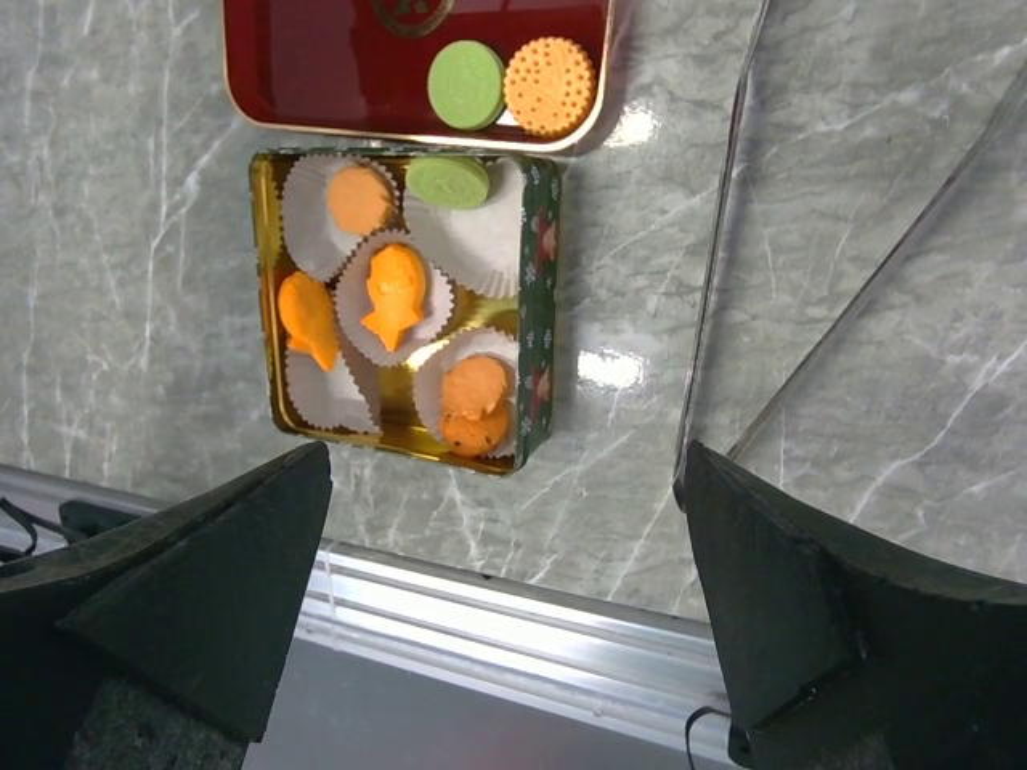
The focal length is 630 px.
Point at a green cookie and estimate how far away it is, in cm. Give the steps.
Location: (466, 76)
Opposite edges: (463, 128), (467, 40)
Apparent size = sqrt((467 - 463)^2 + (128 - 40)^2) = 88 px
Actual size: about 4.4 cm
Depth = focal length * actual size / apparent size = 630 * 4.4 / 88 = 31.5 cm
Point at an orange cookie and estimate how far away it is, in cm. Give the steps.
Location: (551, 76)
Opposite edges: (550, 37), (550, 137)
Apparent size = 137 - 37 = 100 px
Actual size: about 4.7 cm
Depth = focal length * actual size / apparent size = 630 * 4.7 / 100 = 29.6 cm
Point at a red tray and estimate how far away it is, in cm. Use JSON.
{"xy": [312, 64], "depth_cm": 37.8}
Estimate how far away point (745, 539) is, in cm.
10.5
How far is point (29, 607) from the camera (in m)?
0.061
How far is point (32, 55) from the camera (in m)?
0.463
